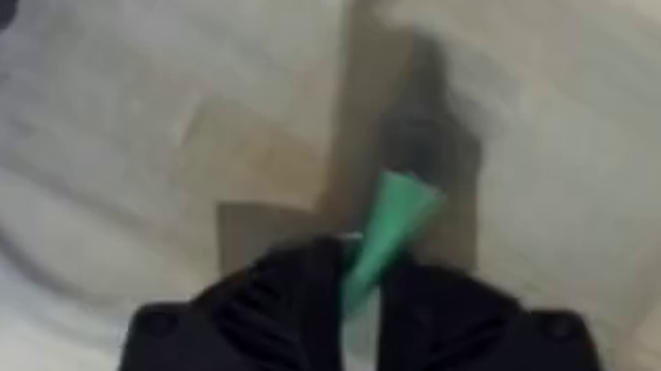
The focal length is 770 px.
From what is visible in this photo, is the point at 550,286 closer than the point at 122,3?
No

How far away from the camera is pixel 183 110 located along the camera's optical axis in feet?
0.618

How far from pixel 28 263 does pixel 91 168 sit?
34mm

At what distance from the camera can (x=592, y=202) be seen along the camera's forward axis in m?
0.199

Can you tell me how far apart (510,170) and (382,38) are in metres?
0.048

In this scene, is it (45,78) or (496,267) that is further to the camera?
(496,267)

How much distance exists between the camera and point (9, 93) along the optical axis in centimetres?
18.7

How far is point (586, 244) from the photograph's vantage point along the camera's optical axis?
0.204 metres

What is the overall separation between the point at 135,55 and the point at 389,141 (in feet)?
0.210

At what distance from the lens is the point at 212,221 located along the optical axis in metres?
0.201

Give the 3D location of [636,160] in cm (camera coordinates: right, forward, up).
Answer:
(7.8, 19.4, 0.6)

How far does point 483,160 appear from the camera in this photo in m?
0.194

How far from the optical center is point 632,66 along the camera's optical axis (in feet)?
0.604

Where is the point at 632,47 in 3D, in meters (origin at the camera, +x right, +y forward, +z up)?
(0.072, 0.182, 0.033)

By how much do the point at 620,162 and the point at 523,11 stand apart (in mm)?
48

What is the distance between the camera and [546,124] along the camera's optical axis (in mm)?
190

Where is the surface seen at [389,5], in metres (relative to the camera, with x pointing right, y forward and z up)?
(0.014, 0.178, 0.042)

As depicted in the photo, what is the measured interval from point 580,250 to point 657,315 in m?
0.033

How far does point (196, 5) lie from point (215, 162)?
0.128 ft

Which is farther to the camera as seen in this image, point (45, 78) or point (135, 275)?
point (135, 275)

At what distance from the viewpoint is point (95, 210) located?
0.655ft
